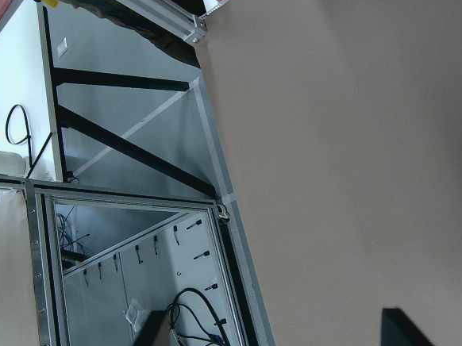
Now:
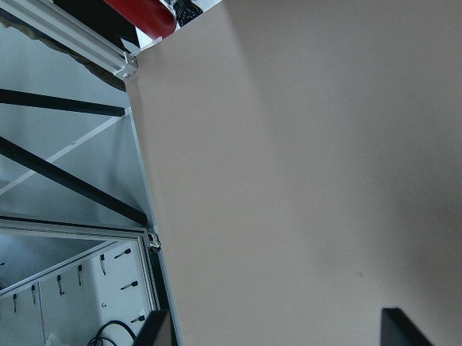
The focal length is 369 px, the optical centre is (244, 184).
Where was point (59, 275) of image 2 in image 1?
[137, 245]
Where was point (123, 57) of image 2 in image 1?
[192, 21]
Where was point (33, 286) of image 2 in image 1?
[115, 255]
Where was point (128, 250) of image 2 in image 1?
[199, 221]
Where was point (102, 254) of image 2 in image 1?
[175, 225]
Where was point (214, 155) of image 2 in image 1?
[291, 117]
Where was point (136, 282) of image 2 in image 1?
[207, 252]
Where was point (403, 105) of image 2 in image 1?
out of view
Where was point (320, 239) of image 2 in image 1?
[415, 202]
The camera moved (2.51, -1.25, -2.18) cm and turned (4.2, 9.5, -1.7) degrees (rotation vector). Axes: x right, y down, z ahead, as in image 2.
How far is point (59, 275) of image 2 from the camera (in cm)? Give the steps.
Same point in image 1: (137, 245)
Lens distortion: small
With the camera's turn undone = (137, 245) rotated by (-4.2, -9.5, 1.7) degrees = (62, 274)
Shift in x = 62 - 59 = 3 px, too small to triangulate
Depth by eye ≈ 167.5 cm
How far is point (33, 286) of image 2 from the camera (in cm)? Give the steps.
Same point in image 1: (115, 255)
Lens distortion: small
With the camera's turn undone = (115, 255) rotated by (-4.2, -9.5, 1.7) degrees = (36, 285)
Shift in x = 36 - 33 = 3 px, too small to triangulate
Depth by eye ≈ 172.6 cm
